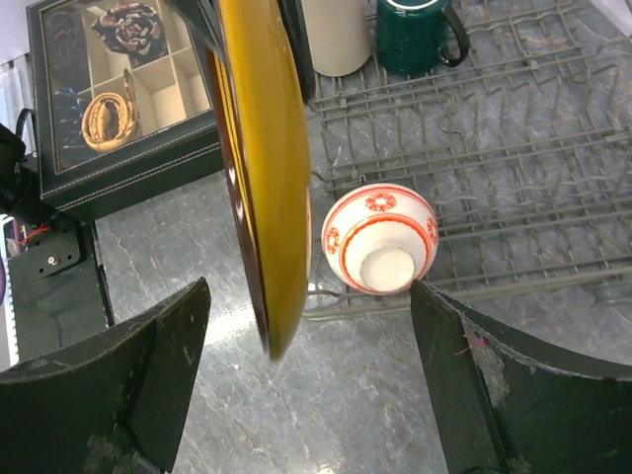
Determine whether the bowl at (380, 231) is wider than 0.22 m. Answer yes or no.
No
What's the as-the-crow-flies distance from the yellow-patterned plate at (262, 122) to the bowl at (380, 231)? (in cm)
27 cm
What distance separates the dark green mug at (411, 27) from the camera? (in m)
I'd estimate 0.42 m.
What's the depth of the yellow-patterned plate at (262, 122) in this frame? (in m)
It's 0.07 m away.
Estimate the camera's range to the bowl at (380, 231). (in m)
The bowl at (380, 231) sits about 0.33 m away.
